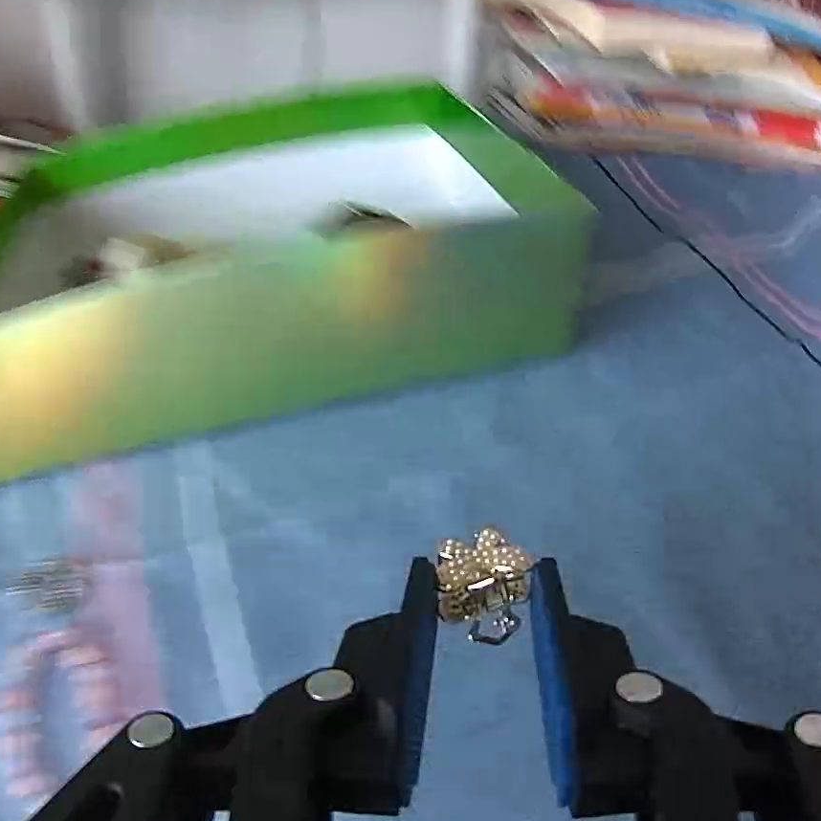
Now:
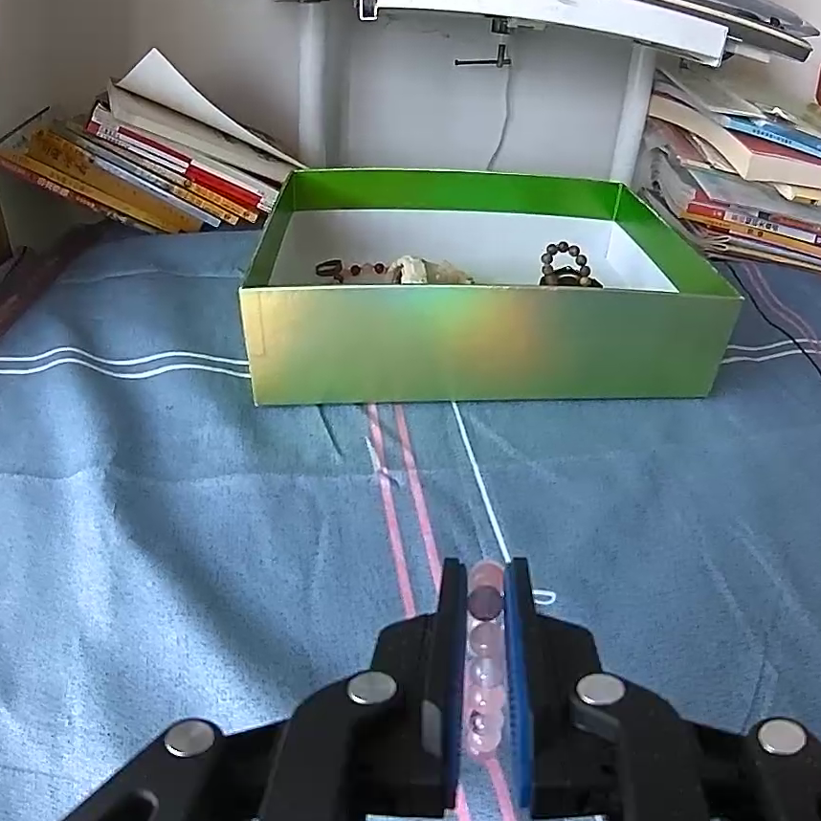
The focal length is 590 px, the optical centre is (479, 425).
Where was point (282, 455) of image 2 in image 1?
[1, 560]
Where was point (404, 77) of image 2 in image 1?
[184, 20]
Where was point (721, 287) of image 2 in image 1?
[565, 193]
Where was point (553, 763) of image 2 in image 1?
on the gripper
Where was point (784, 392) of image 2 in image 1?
[686, 326]
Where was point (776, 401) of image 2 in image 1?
[676, 341]
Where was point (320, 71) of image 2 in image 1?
[74, 35]
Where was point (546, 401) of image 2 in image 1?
[323, 409]
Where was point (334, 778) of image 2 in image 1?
on the gripper
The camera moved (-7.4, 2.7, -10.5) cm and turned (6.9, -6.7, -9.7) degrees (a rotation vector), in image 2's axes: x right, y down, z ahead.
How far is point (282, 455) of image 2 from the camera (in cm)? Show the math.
In image 1: (1, 560)
Lens distortion: too large to triangulate
Depth by eye ≈ 28.1 cm
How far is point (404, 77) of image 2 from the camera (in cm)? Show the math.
In image 1: (184, 20)
Lens distortion: too large to triangulate
Depth by eye ≈ 56.3 cm
